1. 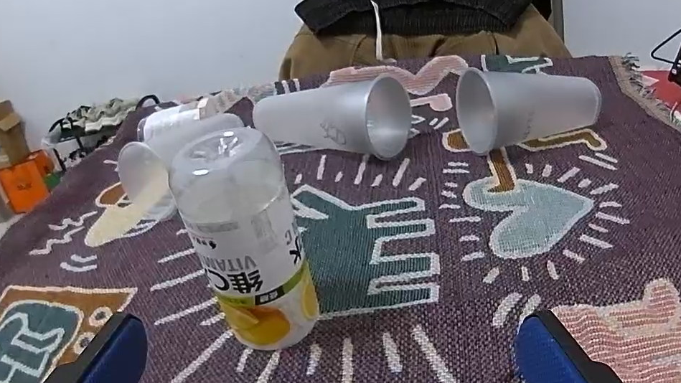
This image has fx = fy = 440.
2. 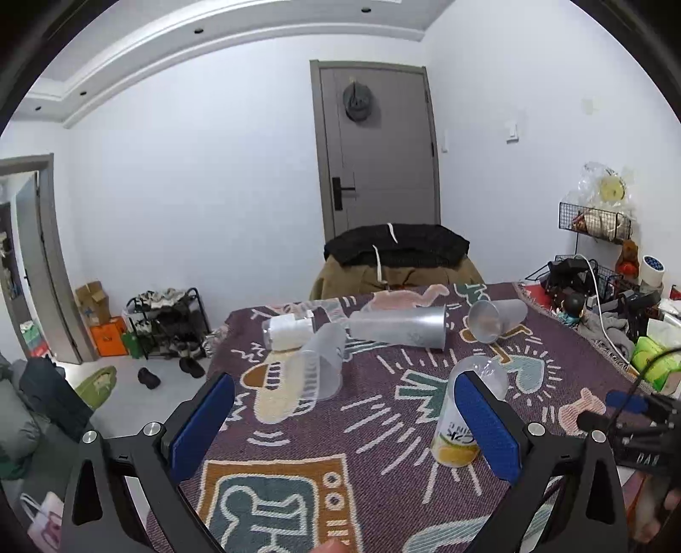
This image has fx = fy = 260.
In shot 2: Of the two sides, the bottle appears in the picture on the right.
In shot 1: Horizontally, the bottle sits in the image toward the left.
